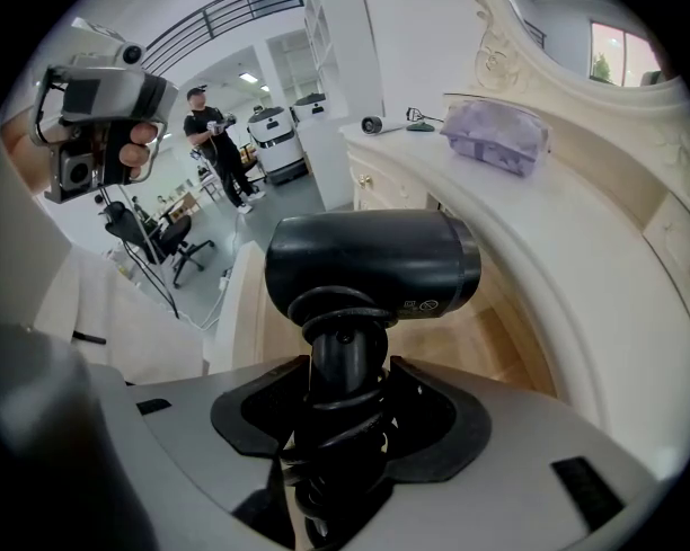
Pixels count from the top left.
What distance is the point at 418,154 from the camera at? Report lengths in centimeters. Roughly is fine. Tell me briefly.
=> Around 17 cm.
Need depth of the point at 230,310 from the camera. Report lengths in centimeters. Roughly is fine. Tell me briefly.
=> Looks like 13 cm.
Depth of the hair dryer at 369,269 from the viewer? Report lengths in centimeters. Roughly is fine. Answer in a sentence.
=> It's roughly 9 cm from the lens.
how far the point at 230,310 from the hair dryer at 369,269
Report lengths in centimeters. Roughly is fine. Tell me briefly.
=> Just about 12 cm.
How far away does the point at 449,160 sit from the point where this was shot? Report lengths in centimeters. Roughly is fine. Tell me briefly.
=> 15 cm.
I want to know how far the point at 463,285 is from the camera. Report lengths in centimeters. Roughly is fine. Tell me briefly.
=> Depth: 9 cm.
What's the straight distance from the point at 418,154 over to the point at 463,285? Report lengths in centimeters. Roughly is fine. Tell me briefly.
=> Around 18 cm.
